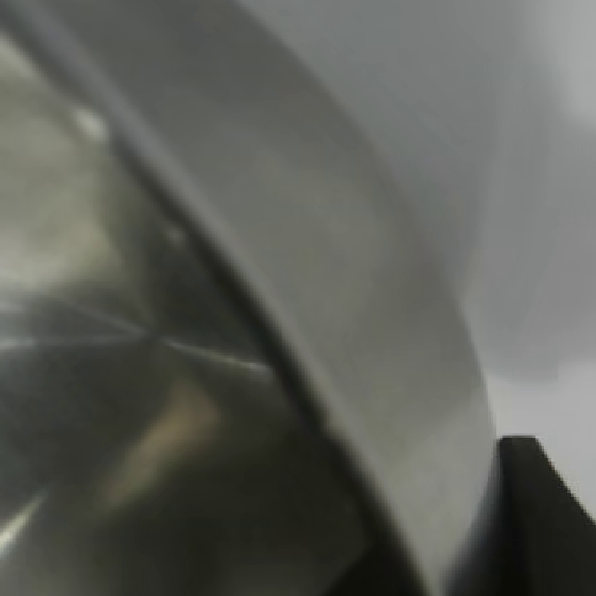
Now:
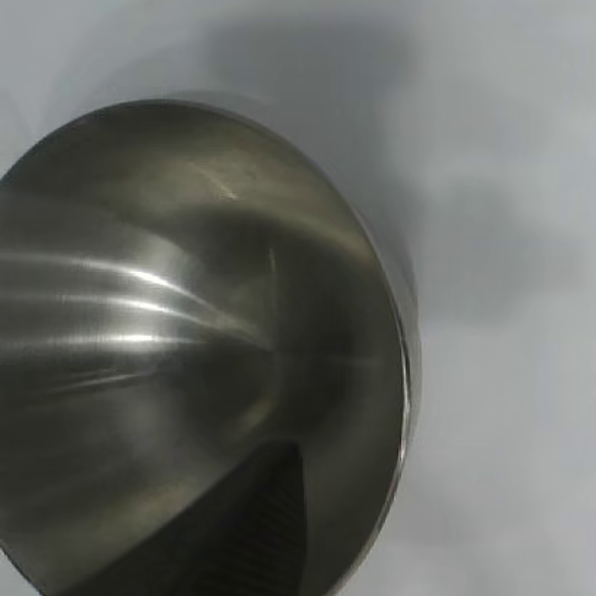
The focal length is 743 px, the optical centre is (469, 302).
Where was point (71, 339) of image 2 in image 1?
out of view
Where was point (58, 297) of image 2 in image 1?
out of view
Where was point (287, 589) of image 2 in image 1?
on the gripper
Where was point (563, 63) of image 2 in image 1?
out of view
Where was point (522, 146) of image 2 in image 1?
out of view
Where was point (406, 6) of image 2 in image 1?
out of view
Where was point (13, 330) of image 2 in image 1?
out of view
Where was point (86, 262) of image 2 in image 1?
out of view
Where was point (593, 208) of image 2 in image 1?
out of view
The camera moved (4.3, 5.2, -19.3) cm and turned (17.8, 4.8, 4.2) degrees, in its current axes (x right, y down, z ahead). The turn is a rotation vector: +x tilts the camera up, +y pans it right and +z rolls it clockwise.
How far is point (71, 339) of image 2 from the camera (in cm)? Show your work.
Match in image 1: out of view, so can't triangulate
Depth by eye: about 32.2 cm
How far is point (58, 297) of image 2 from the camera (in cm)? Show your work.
Match in image 1: out of view, so can't triangulate
Depth by eye: about 31.4 cm
